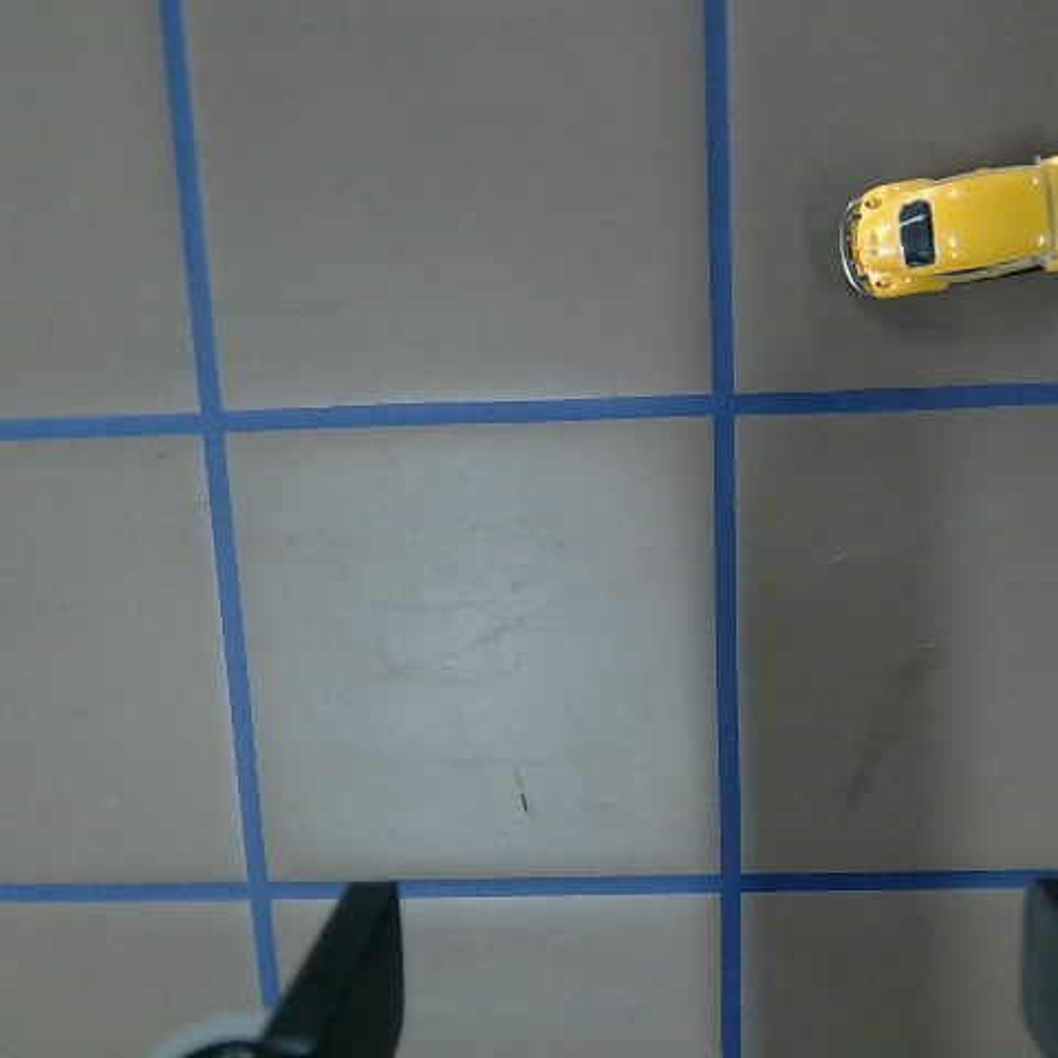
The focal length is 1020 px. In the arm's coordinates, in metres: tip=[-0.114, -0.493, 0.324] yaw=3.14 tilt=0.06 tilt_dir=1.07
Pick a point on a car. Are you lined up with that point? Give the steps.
Car: pixel (1054, 214)
Going straight down, the gripper lands at: (688, 542)
Offset right in the image ≈ 0.148 m
Offset up in the image ≈ 0.141 m
Image right, in the arm's axes = (cos(yaw), sin(yaw)) = (cos(3.14), sin(3.14)) = (-1.000, 0.002)
Image up, in the arm's axes = (-sin(yaw), cos(yaw)) = (-0.002, -1.000)
Move = offset right × image right + offset up × image up = 0.148 × (-1.000, 0.002) + 0.141 × (-0.002, -1.000) = (-0.148, -0.141) m
Goal = tip + move = (-0.114, -0.493) + (-0.148, -0.141) = (-0.262, -0.634) m
Length of the move = √((-0.148)² + (-0.141)²) = 0.204 m
Lined up (within 0.02 m)? 0.204 ≥ 0.02, so no
